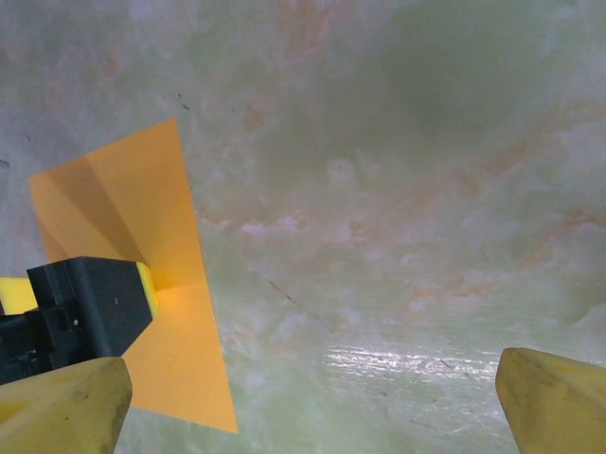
How long is a straight line from the fingertips to the orange paper at (116,202)? Roughly is fine.
22 cm
